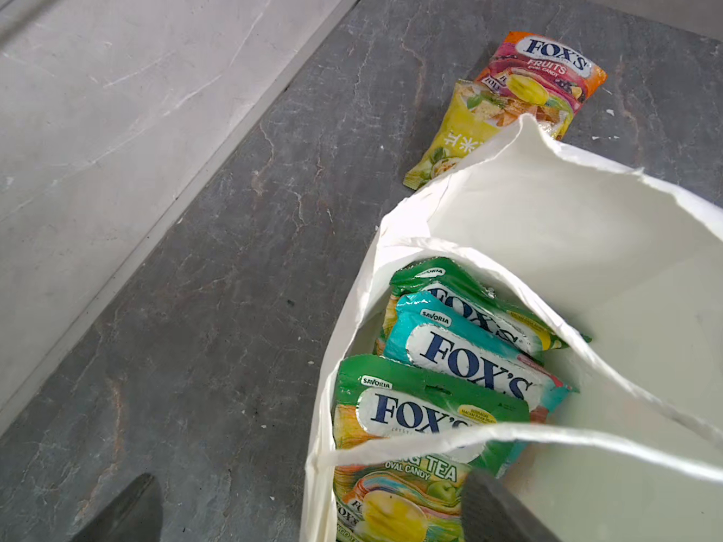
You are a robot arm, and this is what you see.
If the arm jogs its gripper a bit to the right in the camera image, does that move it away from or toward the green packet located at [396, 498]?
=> toward
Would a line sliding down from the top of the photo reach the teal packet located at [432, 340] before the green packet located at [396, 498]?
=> yes
